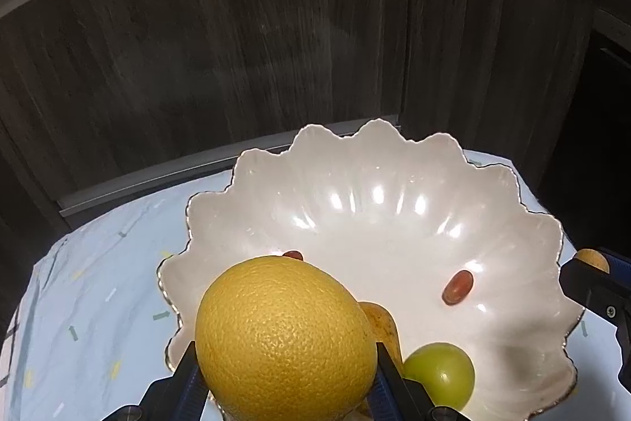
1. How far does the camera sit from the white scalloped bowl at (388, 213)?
It's 293 millimeters away.
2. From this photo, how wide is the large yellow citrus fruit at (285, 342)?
Somewhere near 56 millimeters.
